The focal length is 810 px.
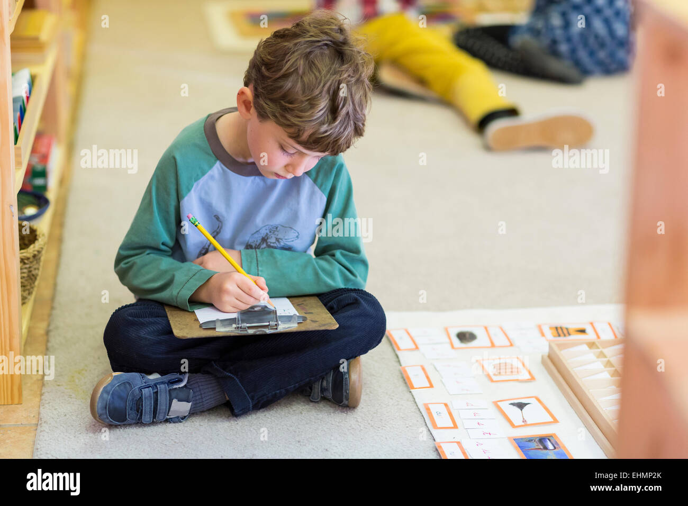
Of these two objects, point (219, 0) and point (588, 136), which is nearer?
point (588, 136)

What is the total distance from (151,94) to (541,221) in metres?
1.37

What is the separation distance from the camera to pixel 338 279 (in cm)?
128

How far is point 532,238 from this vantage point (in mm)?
1868

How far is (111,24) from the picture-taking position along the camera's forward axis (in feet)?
11.0

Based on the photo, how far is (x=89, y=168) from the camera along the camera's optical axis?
2.14 metres

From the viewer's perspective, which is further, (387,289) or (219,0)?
(219,0)

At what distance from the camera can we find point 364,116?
1148 mm

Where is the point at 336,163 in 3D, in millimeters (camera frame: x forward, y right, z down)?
(1256, -11, -140)

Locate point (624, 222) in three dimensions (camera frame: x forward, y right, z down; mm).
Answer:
(1939, 673, -74)

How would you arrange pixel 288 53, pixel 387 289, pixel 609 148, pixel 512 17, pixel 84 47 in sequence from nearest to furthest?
pixel 288 53
pixel 387 289
pixel 609 148
pixel 84 47
pixel 512 17

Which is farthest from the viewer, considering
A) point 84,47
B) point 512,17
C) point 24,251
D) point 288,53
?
point 512,17

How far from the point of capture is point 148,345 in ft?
3.88

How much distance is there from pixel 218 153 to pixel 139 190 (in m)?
0.86

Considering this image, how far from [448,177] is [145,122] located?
3.03 feet

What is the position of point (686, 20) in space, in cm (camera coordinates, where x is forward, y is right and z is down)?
(62, 26, -18)

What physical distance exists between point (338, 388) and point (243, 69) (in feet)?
6.37

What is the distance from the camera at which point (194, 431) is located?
1183mm

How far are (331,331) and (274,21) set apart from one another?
2501mm

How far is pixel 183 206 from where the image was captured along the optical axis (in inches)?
47.9

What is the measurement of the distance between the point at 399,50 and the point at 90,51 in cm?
118

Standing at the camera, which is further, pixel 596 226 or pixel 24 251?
pixel 596 226

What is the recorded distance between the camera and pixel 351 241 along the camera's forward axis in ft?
4.26
